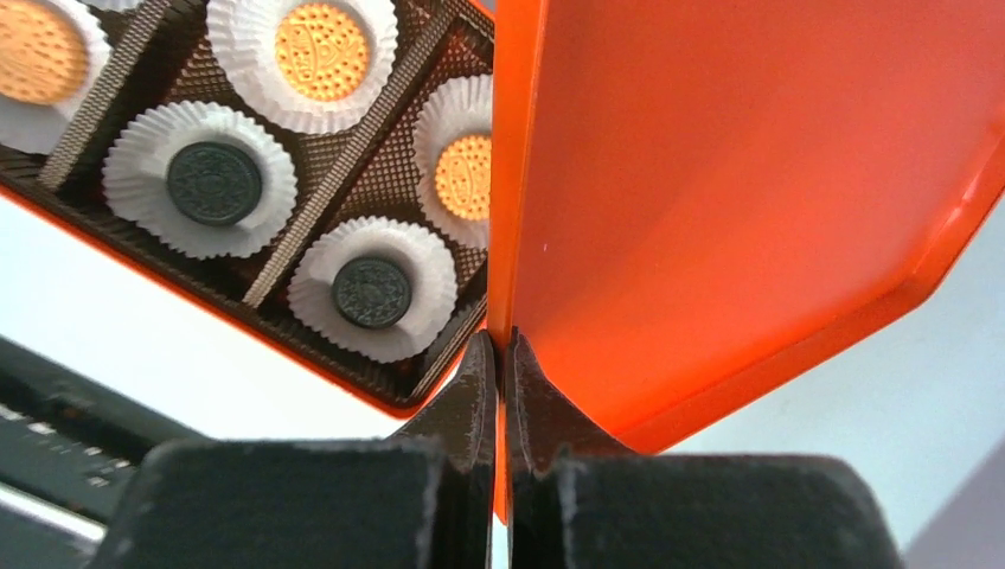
Is the lid to the right of the round black cookie near (x=215, y=177) or to the left of it, in the image?
right
Using the wrist camera's axes, express the position of the round black cookie near (x=215, y=177) relative to the tan cookie near (x=322, y=52) as left/right, up/down and forward/back distances.
left 2.4 inches, down 2.5 inches and forward 0.2 inches
quick depth q: does the tan cookie near (x=322, y=52) need to go farther from the cam or closer to the cam to get to the lid?
closer
Considering only the vertical axis of the image, is the lid down or up from the tan cookie near (x=322, y=52)?
down
Considering only width, is the round black cookie near (x=215, y=177) narrow enough to pass between fingers opened to 0.8 inches?
no
